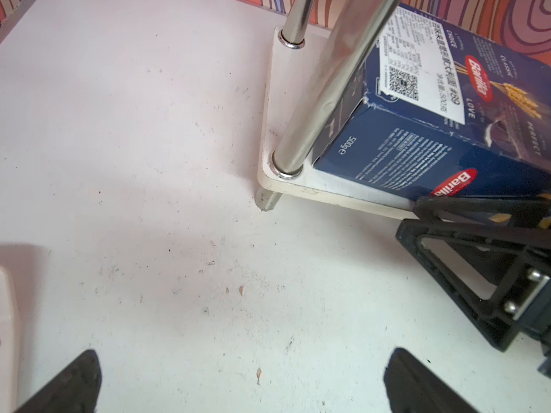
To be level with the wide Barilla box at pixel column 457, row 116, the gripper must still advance 15 cm.
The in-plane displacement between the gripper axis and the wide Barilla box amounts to 15 cm right and 5 cm up.
